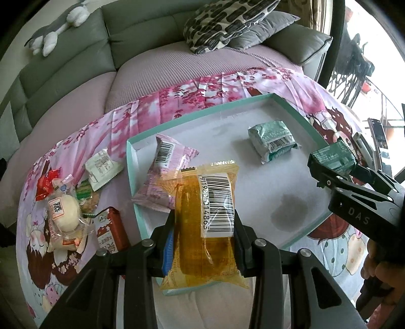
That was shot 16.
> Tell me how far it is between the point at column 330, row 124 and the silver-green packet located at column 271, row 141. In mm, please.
196 mm.
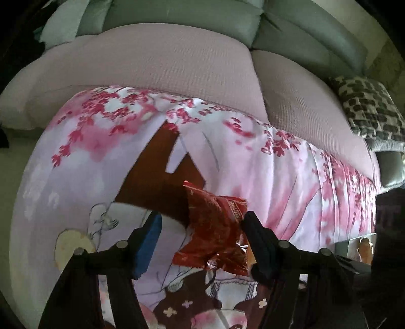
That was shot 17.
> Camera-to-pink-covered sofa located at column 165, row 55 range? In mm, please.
286 mm.
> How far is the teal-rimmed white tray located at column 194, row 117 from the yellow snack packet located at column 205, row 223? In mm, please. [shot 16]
201 mm.
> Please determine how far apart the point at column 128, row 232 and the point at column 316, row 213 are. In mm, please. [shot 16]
265 mm.
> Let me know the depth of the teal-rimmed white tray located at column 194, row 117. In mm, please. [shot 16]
249 mm.
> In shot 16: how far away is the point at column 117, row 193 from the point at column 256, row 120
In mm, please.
271 mm.
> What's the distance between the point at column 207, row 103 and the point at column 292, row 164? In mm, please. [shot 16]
204 mm.
